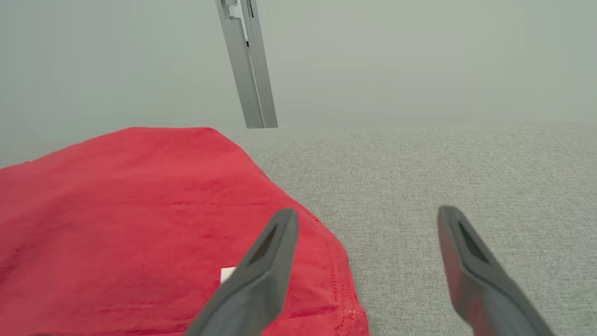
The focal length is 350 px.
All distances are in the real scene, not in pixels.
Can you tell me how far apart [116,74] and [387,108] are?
0.589 metres

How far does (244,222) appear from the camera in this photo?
22.9cm

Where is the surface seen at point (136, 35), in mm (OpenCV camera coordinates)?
(-323, -268, 781)

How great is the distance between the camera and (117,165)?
0.262m

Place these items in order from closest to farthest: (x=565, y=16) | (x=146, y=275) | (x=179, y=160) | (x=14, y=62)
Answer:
(x=146, y=275) → (x=179, y=160) → (x=565, y=16) → (x=14, y=62)

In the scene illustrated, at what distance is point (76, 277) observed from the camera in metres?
0.206

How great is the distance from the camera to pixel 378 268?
23.2cm

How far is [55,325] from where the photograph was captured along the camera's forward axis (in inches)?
7.61

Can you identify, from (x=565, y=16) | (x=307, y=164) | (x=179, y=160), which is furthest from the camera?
(x=565, y=16)

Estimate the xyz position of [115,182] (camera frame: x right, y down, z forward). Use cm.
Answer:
(-11.4, 1.0, 24.2)

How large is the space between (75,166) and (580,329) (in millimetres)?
337

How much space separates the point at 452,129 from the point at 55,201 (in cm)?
39.2

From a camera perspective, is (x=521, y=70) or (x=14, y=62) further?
(x=14, y=62)

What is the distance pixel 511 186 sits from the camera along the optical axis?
0.957 ft

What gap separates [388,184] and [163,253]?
7.58 inches

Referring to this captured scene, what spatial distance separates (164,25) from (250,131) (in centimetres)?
40.9

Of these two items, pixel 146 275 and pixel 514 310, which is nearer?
pixel 514 310

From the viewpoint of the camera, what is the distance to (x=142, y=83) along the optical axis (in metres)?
0.832

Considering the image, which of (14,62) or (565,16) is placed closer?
(565,16)

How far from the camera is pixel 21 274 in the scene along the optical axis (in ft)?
0.713

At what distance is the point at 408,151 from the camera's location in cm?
37.2

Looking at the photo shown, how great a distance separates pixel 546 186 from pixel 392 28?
47.5 centimetres

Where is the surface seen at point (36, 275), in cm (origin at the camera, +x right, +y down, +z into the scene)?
(-14.6, 6.0, 21.4)
